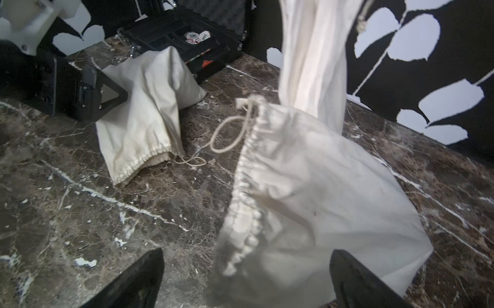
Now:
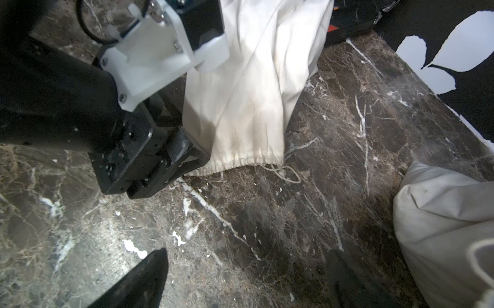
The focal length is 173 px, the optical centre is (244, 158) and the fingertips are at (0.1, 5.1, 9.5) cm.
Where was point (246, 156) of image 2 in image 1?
[146, 155]
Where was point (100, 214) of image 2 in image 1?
[52, 249]
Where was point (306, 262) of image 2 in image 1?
[223, 218]
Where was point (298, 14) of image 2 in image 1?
[154, 63]
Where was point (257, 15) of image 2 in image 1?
[131, 75]
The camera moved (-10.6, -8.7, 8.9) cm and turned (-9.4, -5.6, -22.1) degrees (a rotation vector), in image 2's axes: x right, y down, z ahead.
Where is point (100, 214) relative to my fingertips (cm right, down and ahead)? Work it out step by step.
Match in image 1: (52, 249)
Lens distortion: small
With the camera's turn undone = (52, 249) rotated by (9.4, 5.6, 22.1) degrees = (79, 145)
Disparity in y = 145 - 214 = -69 px
Pixels from centre = 145 - 158 = -13 px
Depth = (focal length · move down - pixels from centre · move ahead) / disparity = (173 · (-8.7) - (-13) · 8.9) / (-69) = (-1505.1 - (-115.7)) / (-69) = -1389.4 / (-69) = 20.1 cm
Right of the camera ≈ -16.8 cm
Down from the camera ≈ 6.1 cm
Offset = (right, down, depth) - fingertips = (-16.8, 6.1, 20.1) - (0.1, 5.1, 9.5) = (-16.9, 1.0, 10.6) cm
Would the fingertips close on that exact spot? no
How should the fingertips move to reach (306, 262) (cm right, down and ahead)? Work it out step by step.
Match in image 1: (223, 218)
Lens distortion: small
With the camera's turn undone = (223, 218) rotated by (9.4, 5.6, 22.1) degrees = (225, 179)
Disparity in y = 179 - 262 = -83 px
Pixels from centre = 179 - 158 = 21 px
Depth = (focal length · move down - pixels from centre · move ahead) / disparity = (173 · (-8.7) - 21 · 8.9) / (-83) = (-1505.1 - 186.9) / (-83) = -1692 / (-83) = 20.4 cm
Right of the camera ≈ 7.3 cm
Down from the camera ≈ 11.5 cm
Offset = (right, down, depth) - fingertips = (7.3, 11.5, 20.4) - (0.1, 5.1, 9.5) = (7.2, 6.4, 10.9) cm
Would the fingertips close on that exact spot? no
